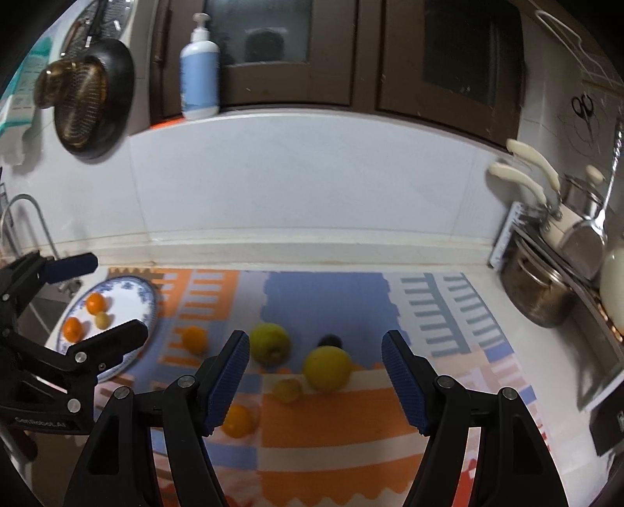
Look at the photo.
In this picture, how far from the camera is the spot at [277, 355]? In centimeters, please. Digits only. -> 24.0
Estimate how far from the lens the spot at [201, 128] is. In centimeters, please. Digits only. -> 27.4
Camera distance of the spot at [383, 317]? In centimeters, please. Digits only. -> 32.3
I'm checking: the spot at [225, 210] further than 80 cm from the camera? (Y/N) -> N
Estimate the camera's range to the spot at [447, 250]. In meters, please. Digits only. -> 0.416
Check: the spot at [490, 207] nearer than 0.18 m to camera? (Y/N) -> N
